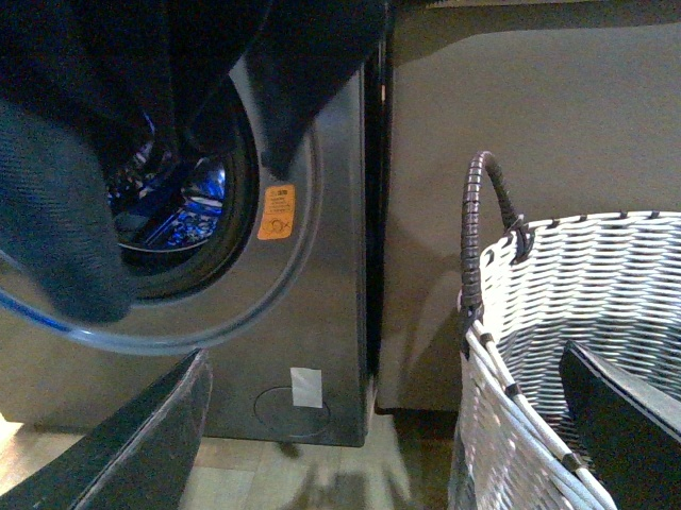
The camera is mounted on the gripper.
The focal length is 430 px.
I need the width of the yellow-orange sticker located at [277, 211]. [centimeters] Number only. 3.4
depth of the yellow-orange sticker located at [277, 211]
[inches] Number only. 17.9
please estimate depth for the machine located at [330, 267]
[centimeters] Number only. 48.0
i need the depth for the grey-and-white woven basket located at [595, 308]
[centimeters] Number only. 45.6
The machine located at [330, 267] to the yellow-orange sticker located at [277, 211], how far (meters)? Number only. 0.086
